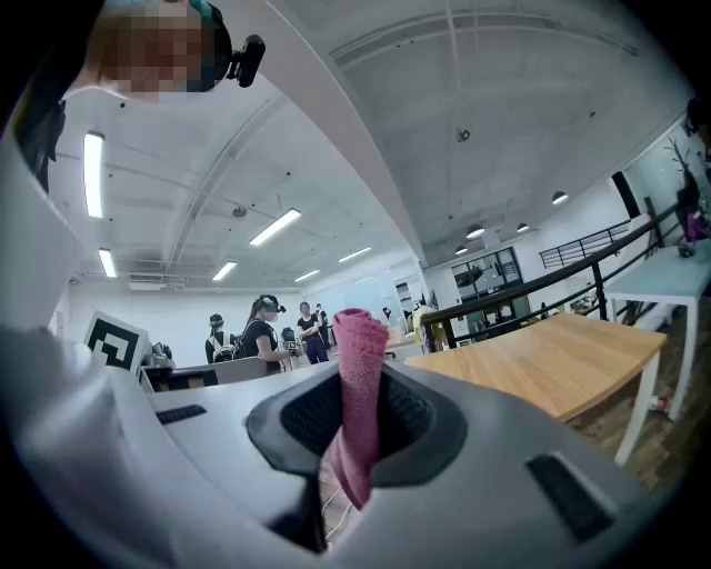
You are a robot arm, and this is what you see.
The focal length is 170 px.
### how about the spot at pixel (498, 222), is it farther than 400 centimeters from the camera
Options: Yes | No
Yes

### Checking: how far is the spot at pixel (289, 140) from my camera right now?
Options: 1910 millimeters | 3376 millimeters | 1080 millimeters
1910 millimeters

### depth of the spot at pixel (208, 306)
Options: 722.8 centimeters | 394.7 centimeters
394.7 centimeters

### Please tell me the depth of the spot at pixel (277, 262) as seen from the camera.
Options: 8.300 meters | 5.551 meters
5.551 meters

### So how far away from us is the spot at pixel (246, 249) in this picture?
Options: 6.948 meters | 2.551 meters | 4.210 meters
4.210 meters

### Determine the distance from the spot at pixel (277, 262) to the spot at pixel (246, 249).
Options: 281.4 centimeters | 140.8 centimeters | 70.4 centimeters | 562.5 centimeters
140.8 centimeters

